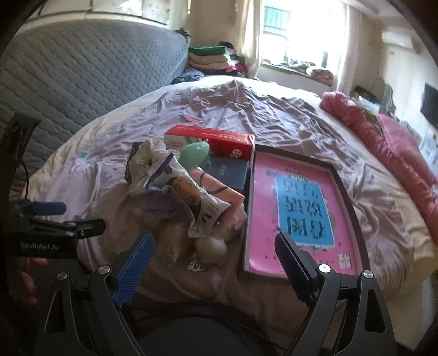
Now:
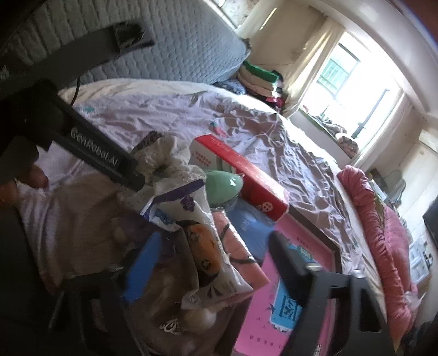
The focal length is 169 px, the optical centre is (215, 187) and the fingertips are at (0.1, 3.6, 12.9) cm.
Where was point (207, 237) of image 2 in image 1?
[185, 182]
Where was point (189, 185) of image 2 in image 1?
[165, 160]
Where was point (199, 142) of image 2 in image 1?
[169, 134]
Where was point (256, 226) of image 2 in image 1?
[232, 169]
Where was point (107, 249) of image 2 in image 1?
[136, 230]
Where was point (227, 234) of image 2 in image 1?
[203, 179]
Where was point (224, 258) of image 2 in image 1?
[200, 190]
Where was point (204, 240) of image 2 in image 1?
[184, 185]
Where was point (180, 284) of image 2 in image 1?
[186, 225]
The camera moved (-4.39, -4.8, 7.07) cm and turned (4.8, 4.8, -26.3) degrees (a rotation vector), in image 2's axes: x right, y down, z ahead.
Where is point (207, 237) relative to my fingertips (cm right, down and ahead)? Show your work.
Same point in image 1: (185, 182)
Lens distortion: small
Corrected for the turn = (185, 182) rotated by (-4.8, -4.8, 26.3) degrees = (173, 180)
Shift in y = 180 - 237 = -57 px
Pixels from centre = 180 - 187 = -7 px
Depth = (focal length * move down - pixels from centre * move ahead) / shift = (169 * (-4.8) - (-7) * 7.07) / (-57) = (-811.2 - (-49.49)) / (-57) = -761.71 / (-57) = 13.4 cm
Right of the camera ≈ -0.7 cm
Down from the camera ≈ 4.1 cm
From the fingertips = (right, down, depth) - fingertips = (-0.7, 4.1, 13.4) - (0.1, 3.6, 12.9) = (-0.8, 0.5, 0.5) cm
Would closing now pinch that exact spot? yes
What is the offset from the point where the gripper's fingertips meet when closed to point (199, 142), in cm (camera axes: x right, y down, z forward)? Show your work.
Same point in image 1: (169, 134)
Lens distortion: too large to triangulate
Depth ≈ 25.0 cm
Right of the camera = (x - centre x) * depth / focal length = (199 - 215) * 25.0 / 169 = -2.4 cm
Down from the camera = (y - centre y) * depth / focal length = (142 - 187) * 25.0 / 169 = -6.7 cm
From the fingertips = (right, down, depth) - fingertips = (-2.4, -6.7, 25.0) - (0.1, 3.6, 12.9) = (-2.5, -10.3, 12.1) cm
Would closing now pinch that exact spot? no
